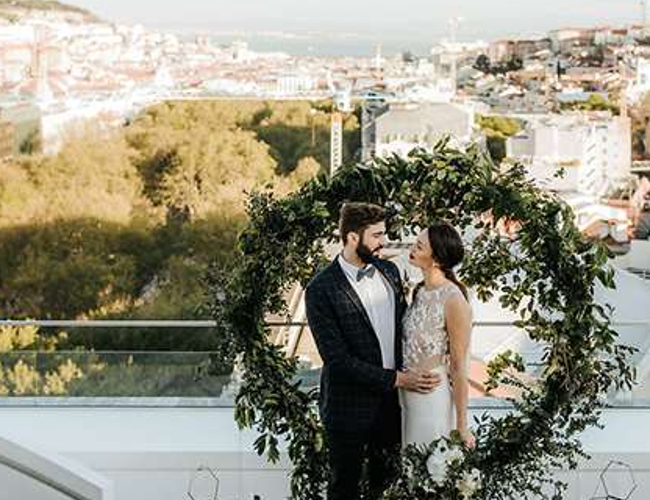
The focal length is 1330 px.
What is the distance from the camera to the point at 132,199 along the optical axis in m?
34.5

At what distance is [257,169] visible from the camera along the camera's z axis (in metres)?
35.0

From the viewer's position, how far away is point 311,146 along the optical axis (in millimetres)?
36391

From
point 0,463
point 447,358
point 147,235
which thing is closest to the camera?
point 447,358

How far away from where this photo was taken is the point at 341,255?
3379 millimetres

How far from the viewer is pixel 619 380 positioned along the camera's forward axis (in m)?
3.78

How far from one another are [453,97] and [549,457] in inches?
1266

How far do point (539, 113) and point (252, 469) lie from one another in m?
30.7

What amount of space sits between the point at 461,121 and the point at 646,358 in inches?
1120

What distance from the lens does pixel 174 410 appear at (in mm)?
5076

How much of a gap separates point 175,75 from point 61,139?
12.1ft

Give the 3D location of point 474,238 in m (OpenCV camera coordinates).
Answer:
(0.43, -0.03, 3.86)

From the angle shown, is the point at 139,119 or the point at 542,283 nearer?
the point at 542,283

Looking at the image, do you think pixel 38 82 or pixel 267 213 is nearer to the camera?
pixel 267 213

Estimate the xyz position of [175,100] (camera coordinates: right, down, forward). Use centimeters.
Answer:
(-422, -423, 3804)

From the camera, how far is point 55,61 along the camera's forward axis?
37.8 meters

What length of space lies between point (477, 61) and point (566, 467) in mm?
31821

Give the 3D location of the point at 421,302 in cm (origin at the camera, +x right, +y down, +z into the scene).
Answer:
(24, 13, 333)

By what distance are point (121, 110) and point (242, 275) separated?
34096mm

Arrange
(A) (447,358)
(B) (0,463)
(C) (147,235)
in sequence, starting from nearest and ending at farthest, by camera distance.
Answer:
(A) (447,358)
(B) (0,463)
(C) (147,235)

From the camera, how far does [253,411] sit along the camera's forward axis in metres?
3.80

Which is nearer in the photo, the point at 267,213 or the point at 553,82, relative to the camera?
the point at 267,213

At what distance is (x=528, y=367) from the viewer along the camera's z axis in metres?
3.86
